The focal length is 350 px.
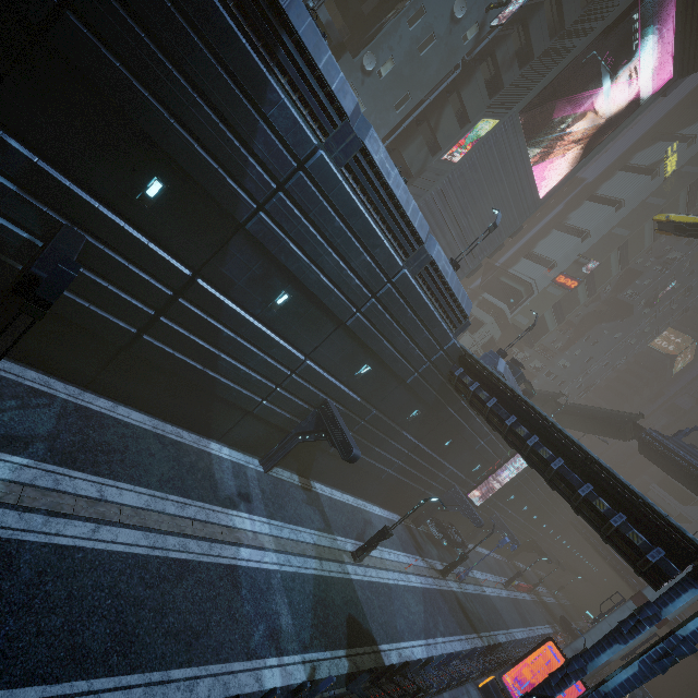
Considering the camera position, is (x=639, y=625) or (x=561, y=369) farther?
(x=561, y=369)

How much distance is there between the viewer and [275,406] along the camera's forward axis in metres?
16.8

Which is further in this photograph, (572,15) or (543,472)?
(572,15)

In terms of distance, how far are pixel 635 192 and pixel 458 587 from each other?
2170 inches

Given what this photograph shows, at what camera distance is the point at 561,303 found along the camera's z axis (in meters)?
50.8

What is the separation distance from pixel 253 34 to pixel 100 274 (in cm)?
821

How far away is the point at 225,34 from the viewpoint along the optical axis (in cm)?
901

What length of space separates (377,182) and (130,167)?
811 cm

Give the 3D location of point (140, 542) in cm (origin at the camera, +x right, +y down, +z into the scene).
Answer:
(-610, 565, 1019)

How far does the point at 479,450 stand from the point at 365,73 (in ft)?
91.1

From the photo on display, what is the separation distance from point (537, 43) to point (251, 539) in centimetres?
3776

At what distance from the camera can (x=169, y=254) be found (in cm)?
1155

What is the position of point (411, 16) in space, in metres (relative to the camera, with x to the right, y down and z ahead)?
(3.81, -20.16, 21.19)

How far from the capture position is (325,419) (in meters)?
17.0

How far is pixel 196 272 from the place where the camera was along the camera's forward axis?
485 inches

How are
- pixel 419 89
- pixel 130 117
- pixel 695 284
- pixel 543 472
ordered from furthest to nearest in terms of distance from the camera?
pixel 695 284 > pixel 419 89 > pixel 543 472 > pixel 130 117

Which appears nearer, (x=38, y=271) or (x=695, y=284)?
(x=38, y=271)

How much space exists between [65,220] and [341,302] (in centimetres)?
937

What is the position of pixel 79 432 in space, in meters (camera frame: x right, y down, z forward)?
(-8.71, 2.69, 11.27)

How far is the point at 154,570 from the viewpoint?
9914 millimetres

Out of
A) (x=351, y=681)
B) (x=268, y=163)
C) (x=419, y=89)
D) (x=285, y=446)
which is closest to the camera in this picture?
(x=268, y=163)

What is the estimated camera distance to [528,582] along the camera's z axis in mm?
49938

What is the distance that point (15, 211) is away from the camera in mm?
9242
